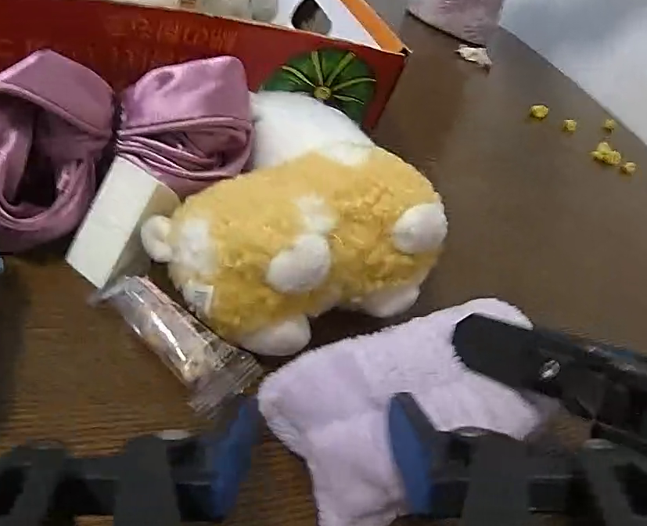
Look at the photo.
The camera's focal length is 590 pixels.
- Guess how far the yellow-and-white plush toy located at x=303, y=237 is from the lens. [centimetres] Reply in plain English.
- From the look of it, the yellow-and-white plush toy located at x=303, y=237 is 17.1 cm from the camera.
- Seen from the camera, which is farther off, the brown wooden table located at x=562, y=245 or the spot at x=201, y=264? Reply in plain English.
- Seen from the camera, of the brown wooden table located at x=562, y=245 and the spot at x=201, y=264 the further one is the brown wooden table located at x=562, y=245.
- closest to cam between the spot at x=100, y=12 and the spot at x=515, y=29? Reply in plain English.
- Of the spot at x=100, y=12 and the spot at x=515, y=29, the one in front from the camera's view is the spot at x=100, y=12.
- Report the point-to-point distance between the spot at x=100, y=12 and the brown wooden table located at x=562, y=245. [centimetres] Reply in plain English.
- The direct distance between the spot at x=100, y=12 and the brown wooden table located at x=562, y=245 works out to 28.1 cm.
- Depth check: which is nearer the camera, the open orange cardboard box located at x=170, y=45 or the spot at x=529, y=279? Reply in plain English.
- Of the two, the open orange cardboard box located at x=170, y=45 and the spot at x=529, y=279, the one nearest the camera is the open orange cardboard box located at x=170, y=45.
- Say the depth of the spot at x=562, y=380. [centimetres] Reply in plain English.
- The scene depth at the spot at x=562, y=380 is 14.0 cm.
- What distance separates the spot at x=158, y=486 from the camera, in centimetres? Reply in plain English.
- In this image, the depth of the spot at x=158, y=486 is roughly 8.1 cm.
